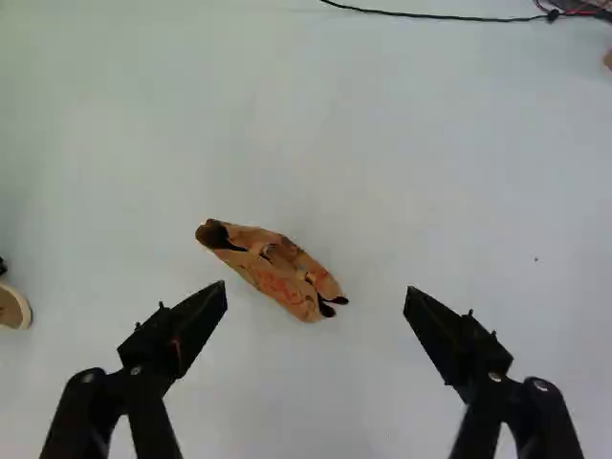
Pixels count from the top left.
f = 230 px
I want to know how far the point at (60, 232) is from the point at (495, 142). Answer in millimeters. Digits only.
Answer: 1703
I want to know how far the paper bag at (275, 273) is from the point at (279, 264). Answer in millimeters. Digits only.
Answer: 26
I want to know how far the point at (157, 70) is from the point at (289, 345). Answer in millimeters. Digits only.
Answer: 1192
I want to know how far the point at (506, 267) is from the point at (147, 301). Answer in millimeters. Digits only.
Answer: 1305
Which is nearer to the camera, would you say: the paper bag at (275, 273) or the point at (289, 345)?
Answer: paper bag at (275, 273)
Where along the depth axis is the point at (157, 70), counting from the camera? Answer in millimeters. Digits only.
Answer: 909
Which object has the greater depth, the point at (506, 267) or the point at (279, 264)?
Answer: point at (506, 267)
